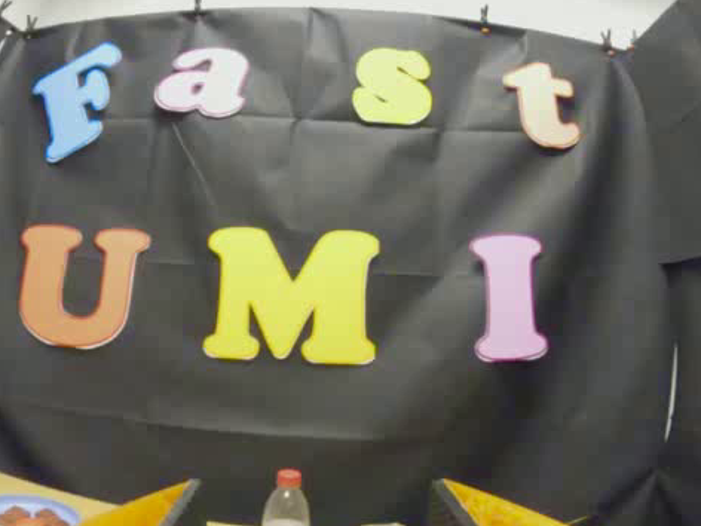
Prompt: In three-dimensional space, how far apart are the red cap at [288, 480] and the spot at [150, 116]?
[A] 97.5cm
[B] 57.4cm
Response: [A] 97.5cm

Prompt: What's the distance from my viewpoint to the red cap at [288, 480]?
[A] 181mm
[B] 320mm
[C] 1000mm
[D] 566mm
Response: [D] 566mm

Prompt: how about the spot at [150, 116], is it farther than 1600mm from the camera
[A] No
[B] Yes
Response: [A] No

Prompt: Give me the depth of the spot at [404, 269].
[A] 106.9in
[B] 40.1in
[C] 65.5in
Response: [B] 40.1in

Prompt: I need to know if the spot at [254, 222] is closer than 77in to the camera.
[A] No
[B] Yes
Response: [B] Yes

